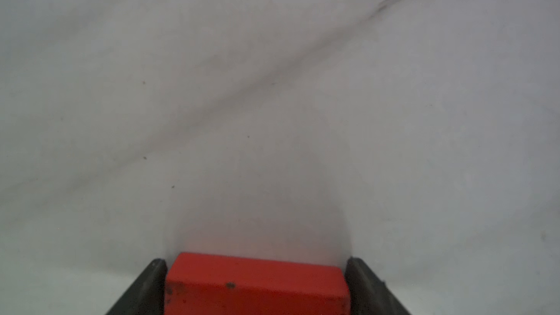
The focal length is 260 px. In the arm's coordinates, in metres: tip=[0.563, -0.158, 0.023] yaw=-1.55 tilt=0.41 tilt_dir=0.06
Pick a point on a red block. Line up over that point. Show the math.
Red block: pixel (255, 300)
Where the gripper would land: (251, 270)
Gap right in the picture ≈ 0.001 m
Gap up in the picture ≈ 0.002 m
Picture right, in the arm's axes = (cos(yaw), sin(yaw)) = (cos(-1.55), sin(-1.55)) = (0.021, -1.000)
Picture up, in the arm's axes = (-sin(yaw), cos(yaw)) = (1.000, 0.021)
Move = gap right · picture right + gap up · picture up = 0.001 · (0.021, -1.000) + 0.002 · (1.000, 0.021) = (0.002, -0.001) m
Goal = tip + move = (0.563, -0.158) + (0.002, -0.001) = (0.565, -0.159) m
Length of the move = √(0.002² + (-0.001)²) = 0.002 m
Lined up before moving (within 0.02 m)? 0.002 < 0.02, so yes
